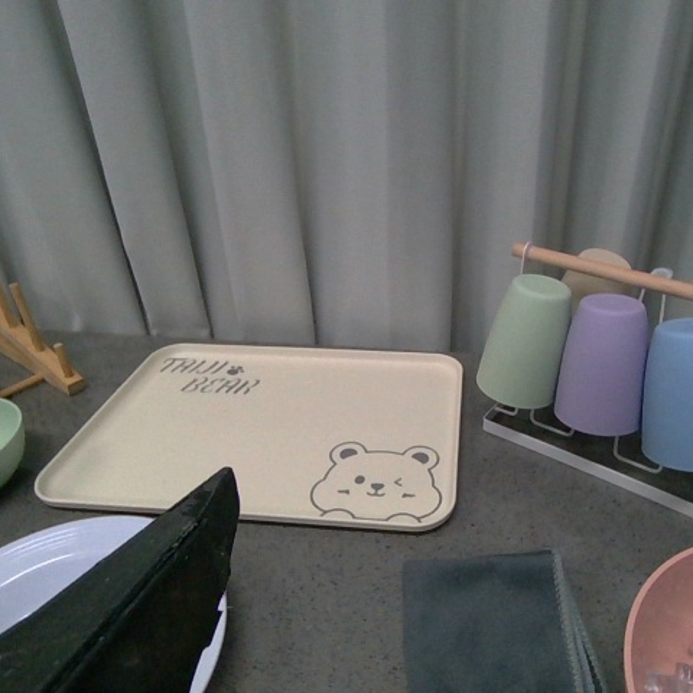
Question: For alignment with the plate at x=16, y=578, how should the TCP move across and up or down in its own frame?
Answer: You'd move 29.5 cm left and 27.4 cm down.

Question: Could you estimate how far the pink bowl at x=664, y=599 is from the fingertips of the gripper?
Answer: The pink bowl at x=664, y=599 is 29.3 cm away.

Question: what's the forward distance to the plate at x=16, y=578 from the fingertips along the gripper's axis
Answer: 19.5 cm.

